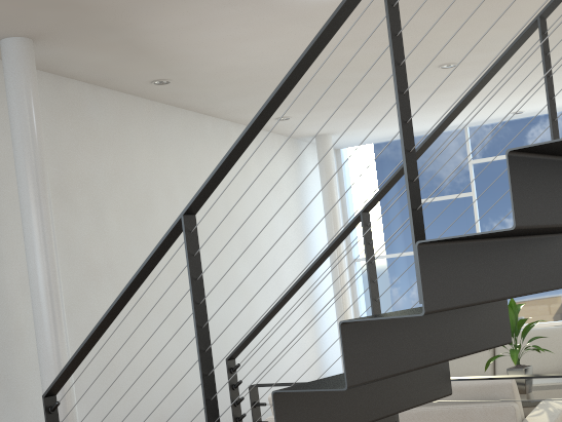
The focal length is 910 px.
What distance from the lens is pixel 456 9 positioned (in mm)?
4728

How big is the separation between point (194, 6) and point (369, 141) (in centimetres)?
479

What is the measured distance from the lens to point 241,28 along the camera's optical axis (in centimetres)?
466

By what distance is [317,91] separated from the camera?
6.36m

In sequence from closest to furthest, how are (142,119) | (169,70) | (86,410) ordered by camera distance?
(86,410), (169,70), (142,119)

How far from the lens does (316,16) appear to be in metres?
4.60

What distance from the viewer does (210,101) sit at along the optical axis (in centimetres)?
628

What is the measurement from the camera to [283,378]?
729 centimetres

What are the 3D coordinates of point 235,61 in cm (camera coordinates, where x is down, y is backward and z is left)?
(-85, -529, 25)

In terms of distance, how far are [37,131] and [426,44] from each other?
2295 mm

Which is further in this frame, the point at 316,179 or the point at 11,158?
the point at 316,179

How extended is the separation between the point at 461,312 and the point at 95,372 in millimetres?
2923

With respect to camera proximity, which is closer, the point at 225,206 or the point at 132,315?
the point at 132,315

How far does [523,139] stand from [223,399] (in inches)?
156

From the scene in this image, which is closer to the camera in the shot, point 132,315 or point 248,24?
point 248,24

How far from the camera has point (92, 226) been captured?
5267 millimetres

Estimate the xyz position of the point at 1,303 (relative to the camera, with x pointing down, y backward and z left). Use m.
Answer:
(0.45, -4.49, 1.35)

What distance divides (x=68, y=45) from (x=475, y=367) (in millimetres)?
3826

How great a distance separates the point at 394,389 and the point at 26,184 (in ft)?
7.59

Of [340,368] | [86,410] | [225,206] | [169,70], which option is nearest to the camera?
[86,410]

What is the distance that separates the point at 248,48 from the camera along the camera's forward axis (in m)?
5.06

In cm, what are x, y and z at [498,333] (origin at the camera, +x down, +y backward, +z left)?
(39, -283, -69)

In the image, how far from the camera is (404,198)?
8933 millimetres
